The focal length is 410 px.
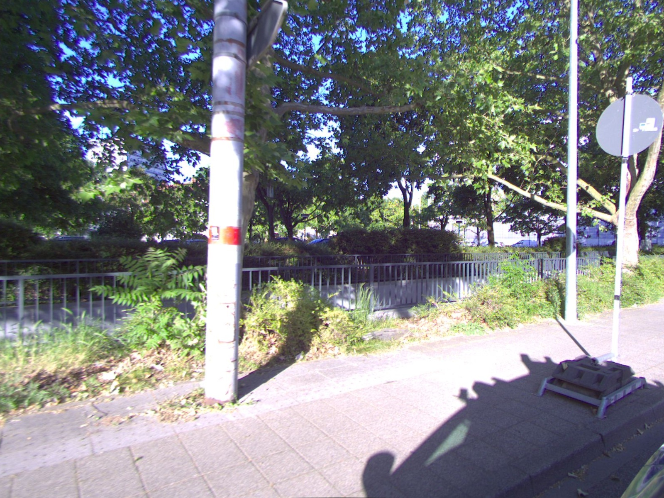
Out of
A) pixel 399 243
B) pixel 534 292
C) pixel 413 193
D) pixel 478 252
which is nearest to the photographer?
pixel 534 292

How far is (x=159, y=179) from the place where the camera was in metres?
12.6

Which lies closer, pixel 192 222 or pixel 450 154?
pixel 450 154

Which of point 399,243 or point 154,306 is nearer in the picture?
point 154,306

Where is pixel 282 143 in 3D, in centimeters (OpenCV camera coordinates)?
(-56, -117, 474)

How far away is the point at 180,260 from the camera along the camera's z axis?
4255 mm

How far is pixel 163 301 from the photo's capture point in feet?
14.8

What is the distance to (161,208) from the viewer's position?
12.9 metres

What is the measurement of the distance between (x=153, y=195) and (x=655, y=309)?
42.7 feet

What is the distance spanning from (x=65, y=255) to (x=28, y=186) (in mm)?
12845

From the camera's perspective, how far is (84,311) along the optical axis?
4.44 m

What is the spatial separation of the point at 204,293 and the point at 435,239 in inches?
365

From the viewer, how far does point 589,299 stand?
8.43m

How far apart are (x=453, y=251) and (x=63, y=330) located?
1278cm

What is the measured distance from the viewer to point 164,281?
446cm

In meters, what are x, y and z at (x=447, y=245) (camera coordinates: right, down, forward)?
(4.63, -0.15, 16.32)

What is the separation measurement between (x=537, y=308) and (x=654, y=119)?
4415 millimetres

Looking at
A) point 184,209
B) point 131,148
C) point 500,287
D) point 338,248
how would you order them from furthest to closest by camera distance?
point 184,209, point 338,248, point 500,287, point 131,148

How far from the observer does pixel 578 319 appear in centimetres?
730

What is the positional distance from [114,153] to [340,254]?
6.64m

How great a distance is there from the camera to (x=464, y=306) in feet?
24.0

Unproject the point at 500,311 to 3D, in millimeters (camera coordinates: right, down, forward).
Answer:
(2769, 981, 6709)

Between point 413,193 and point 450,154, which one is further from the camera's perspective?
point 413,193
